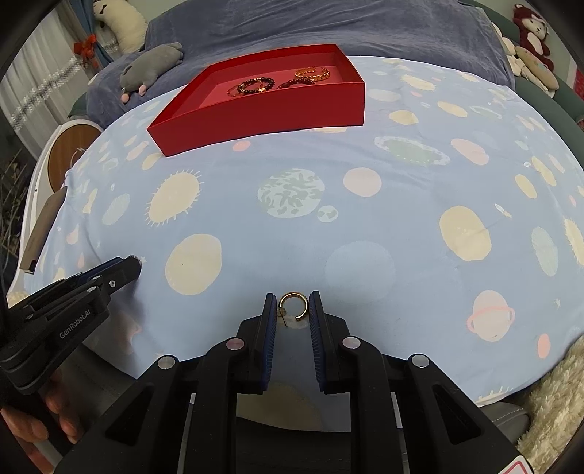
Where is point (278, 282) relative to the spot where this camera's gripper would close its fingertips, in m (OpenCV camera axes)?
(-0.010, -0.014, 0.008)

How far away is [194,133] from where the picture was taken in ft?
0.699

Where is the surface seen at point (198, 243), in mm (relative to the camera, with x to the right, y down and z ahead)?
(-72, -1, 162)

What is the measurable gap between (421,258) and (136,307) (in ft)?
0.690

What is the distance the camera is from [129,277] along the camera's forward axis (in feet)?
0.472

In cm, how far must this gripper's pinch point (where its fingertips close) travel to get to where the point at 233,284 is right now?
4.3

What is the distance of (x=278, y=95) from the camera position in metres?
0.177

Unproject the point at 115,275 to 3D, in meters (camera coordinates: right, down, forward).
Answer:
(-0.130, 0.022, 0.128)

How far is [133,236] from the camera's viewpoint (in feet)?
0.596

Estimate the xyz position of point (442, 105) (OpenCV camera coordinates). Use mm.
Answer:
(207, -195, 218)

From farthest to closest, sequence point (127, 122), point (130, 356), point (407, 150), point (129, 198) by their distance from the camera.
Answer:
point (127, 122)
point (129, 198)
point (407, 150)
point (130, 356)

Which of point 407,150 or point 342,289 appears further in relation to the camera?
point 407,150

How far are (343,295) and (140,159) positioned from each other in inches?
12.69

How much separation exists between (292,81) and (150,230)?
29.3 centimetres

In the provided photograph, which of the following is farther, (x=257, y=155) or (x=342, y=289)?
(x=257, y=155)

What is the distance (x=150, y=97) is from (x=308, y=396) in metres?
1.255

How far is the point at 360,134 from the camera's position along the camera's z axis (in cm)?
19.6

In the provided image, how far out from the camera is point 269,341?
8.6 cm

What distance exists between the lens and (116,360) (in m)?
0.122

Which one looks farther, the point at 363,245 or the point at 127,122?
the point at 127,122

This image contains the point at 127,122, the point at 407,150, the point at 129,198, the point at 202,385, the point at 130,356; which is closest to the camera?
the point at 202,385

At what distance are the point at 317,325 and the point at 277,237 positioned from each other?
0.249 ft

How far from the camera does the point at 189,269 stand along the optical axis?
0.152 meters

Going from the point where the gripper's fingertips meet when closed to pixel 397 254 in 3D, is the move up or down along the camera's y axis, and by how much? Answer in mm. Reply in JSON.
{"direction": "up", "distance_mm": 31}

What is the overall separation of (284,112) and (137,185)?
0.195m

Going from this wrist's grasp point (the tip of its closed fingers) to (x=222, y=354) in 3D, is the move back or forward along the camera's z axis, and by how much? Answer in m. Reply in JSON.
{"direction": "back", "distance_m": 0.058}

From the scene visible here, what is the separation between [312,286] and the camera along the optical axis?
0.132 meters
